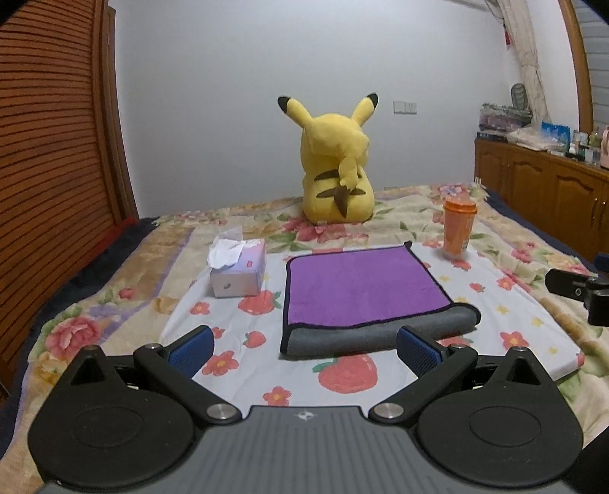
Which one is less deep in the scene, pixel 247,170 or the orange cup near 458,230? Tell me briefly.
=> The orange cup near 458,230.
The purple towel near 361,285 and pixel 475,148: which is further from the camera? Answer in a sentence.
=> I'd go with pixel 475,148.
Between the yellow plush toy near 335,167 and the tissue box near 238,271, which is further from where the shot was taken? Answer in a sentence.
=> The yellow plush toy is further.
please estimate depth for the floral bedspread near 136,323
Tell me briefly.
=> 45.9 centimeters.
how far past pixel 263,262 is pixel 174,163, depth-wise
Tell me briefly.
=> Estimated 109.1 centimeters.
